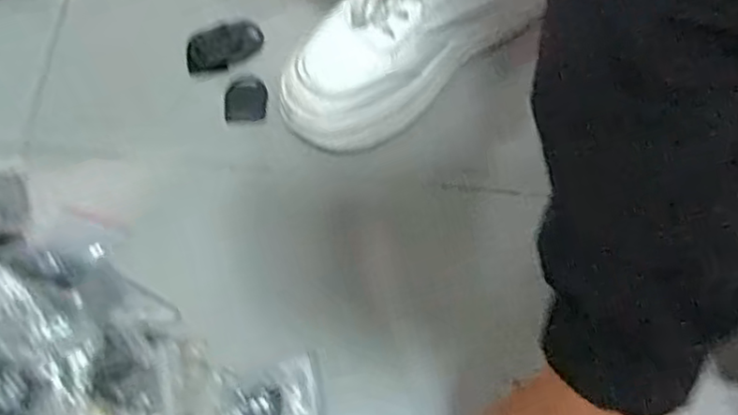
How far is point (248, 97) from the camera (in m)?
0.51
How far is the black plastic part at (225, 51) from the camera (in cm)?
51.7
